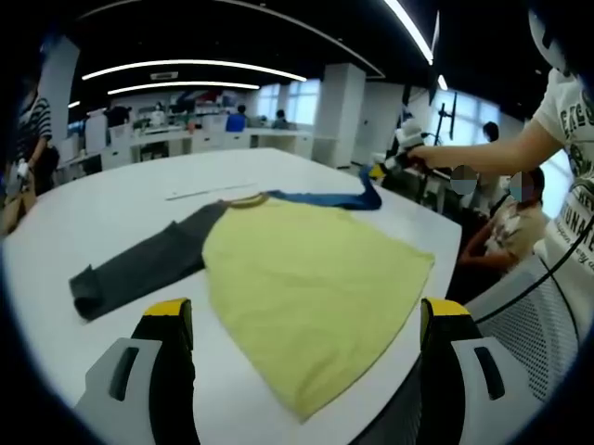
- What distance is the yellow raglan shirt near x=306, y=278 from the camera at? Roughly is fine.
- about 268 millimetres
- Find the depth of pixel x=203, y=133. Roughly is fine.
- about 1959 millimetres
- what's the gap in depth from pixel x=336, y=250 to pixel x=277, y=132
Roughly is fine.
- about 2556 millimetres
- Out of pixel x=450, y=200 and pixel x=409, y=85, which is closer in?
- pixel x=409, y=85
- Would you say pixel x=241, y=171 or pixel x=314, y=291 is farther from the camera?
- pixel x=241, y=171
